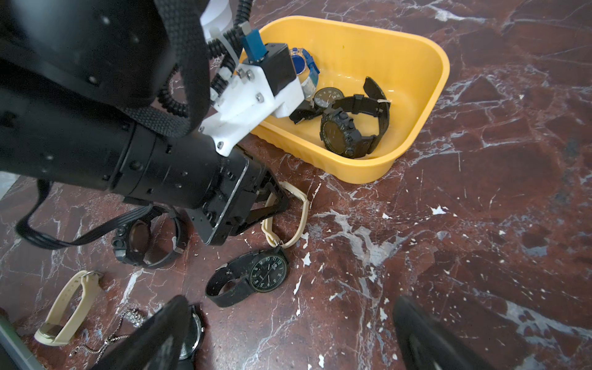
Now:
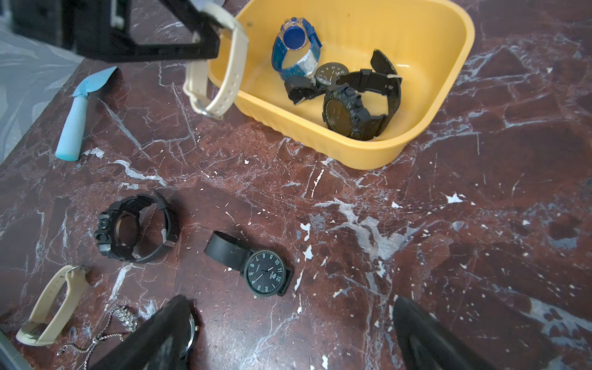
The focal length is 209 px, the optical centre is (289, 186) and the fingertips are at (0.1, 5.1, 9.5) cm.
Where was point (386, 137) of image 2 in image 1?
[376, 154]
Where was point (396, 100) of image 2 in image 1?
[385, 122]
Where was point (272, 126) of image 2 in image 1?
[275, 144]
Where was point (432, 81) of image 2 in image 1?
[416, 105]
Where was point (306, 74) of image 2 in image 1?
[305, 98]
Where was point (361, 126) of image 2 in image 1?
[353, 145]
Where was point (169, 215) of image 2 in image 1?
[179, 224]
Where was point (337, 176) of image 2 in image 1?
[333, 190]
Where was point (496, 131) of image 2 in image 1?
[475, 150]
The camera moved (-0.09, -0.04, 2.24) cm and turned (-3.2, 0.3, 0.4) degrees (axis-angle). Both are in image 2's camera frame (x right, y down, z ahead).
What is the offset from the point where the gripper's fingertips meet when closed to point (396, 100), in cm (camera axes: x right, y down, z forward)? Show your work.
Match in image 1: (385, 122)
Lens distortion: small
Corrected for the turn = (385, 122) rotated by (3.2, -0.3, -0.4) degrees = (385, 108)
Parallax in x = 385 - 396 = -11 px
Pixels from centre = 385 - 289 = 96 px
Depth = (focal length * move right - pixels from centre * move ahead) / parallax = (209 * (-0.09) - 96 * 2.24) / (-11) = (-18.81 - 215.04) / (-11) = -233.85 / (-11) = 21.3 cm
Right of the camera: about 11.0 cm
Down from the camera: about -8.2 cm
From the fingertips = (right, down, depth) - fingertips = (11.0, -8.2, 21.3) - (0.1, 5.1, 9.5) = (10.9, -13.3, 11.8) cm
If I closed now, would that point be between the fingertips? no
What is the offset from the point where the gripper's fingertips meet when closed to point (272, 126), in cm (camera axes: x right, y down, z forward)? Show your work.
Match in image 1: (275, 144)
Lens distortion: small
Corrected for the turn = (275, 144) rotated by (3.2, -0.3, -0.4) degrees = (273, 132)
Parallax in y = 132 - 126 = 6 px, too small to triangulate
Depth by eye: about 25.0 cm
Right of the camera: about -1.9 cm
Down from the camera: about -6.7 cm
From the fingertips = (right, down, depth) - fingertips = (-1.9, -6.7, 25.0) - (0.1, 5.1, 9.5) = (-2.0, -11.8, 15.5) cm
If I closed now, would that point be between the fingertips? no
